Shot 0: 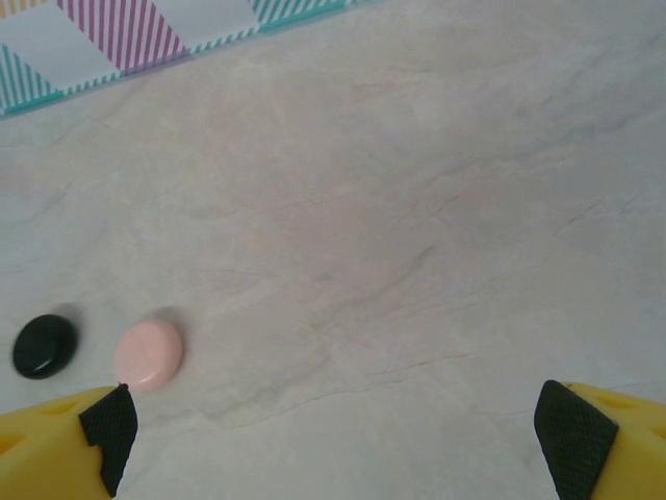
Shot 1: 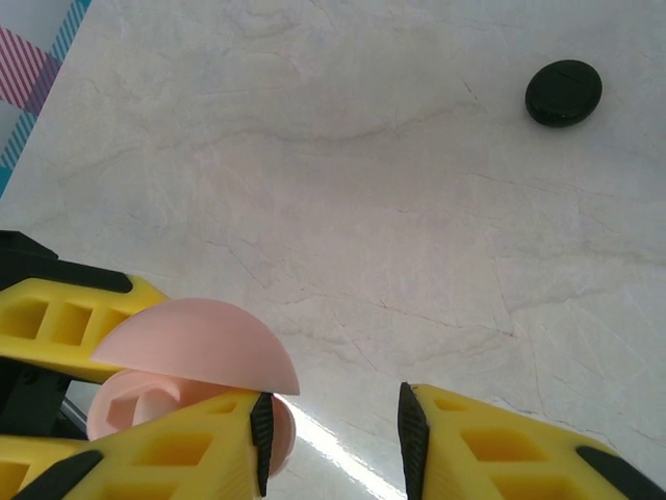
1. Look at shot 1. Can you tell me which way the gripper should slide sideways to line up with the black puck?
right
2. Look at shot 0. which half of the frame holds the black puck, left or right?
left
